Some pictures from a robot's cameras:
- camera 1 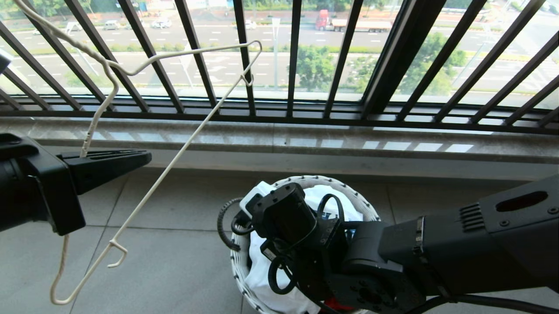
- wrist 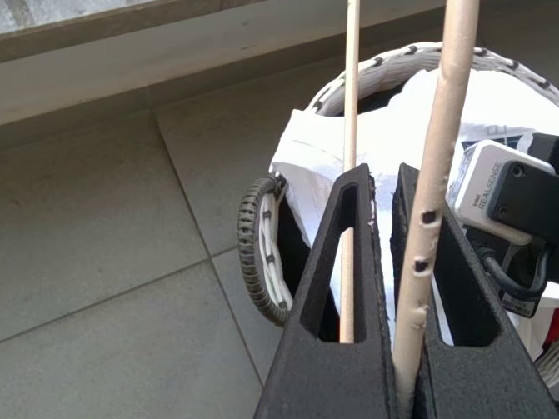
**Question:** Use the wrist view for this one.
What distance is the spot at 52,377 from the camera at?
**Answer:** 73.2 centimeters

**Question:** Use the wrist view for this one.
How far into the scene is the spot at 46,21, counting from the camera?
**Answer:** 54.5 centimeters

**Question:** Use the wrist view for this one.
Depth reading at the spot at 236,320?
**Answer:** 78.9 centimeters

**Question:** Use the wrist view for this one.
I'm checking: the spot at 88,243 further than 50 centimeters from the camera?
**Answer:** yes

